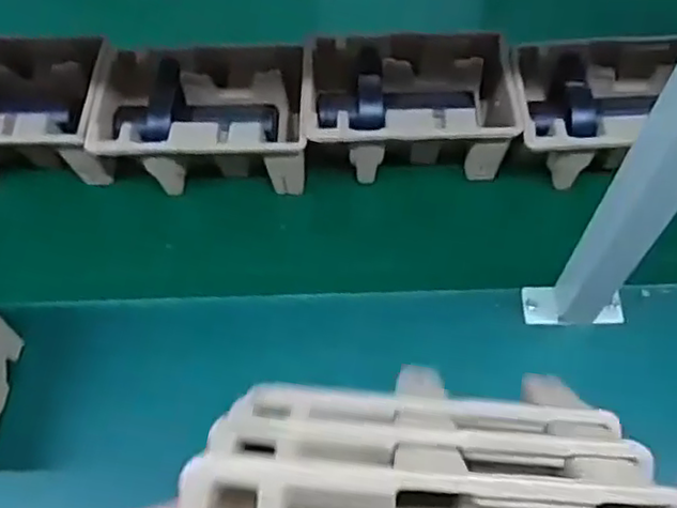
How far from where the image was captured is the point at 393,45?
74.4 cm

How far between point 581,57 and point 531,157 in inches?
4.79

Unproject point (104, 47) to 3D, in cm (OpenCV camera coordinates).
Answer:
(-25.7, -22.7, 75.5)

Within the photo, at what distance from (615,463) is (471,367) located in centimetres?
57.8

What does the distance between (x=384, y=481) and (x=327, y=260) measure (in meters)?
0.641

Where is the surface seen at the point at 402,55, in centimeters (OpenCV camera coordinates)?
(7.2, -22.2, 74.9)

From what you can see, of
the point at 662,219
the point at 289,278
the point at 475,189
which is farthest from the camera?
the point at 289,278

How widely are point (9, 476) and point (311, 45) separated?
1.745 ft

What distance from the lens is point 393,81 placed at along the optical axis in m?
0.766

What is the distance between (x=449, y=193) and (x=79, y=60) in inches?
17.94

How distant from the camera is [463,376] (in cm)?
92.5

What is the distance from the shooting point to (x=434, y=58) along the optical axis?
0.751m

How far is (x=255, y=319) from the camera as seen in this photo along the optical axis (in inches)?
27.21

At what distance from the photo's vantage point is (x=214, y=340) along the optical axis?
0.710 meters

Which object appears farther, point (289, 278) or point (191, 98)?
point (289, 278)

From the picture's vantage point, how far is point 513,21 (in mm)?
953

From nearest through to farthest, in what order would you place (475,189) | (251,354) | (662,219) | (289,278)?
(662,219), (251,354), (475,189), (289,278)

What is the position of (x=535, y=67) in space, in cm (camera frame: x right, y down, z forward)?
(21.9, -20.7, 74.3)

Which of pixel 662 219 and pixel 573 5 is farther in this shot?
pixel 573 5

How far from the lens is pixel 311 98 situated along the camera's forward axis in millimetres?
707

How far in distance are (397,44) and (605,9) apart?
34.4 centimetres

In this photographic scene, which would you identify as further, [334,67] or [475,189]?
[475,189]

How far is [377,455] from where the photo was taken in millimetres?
348
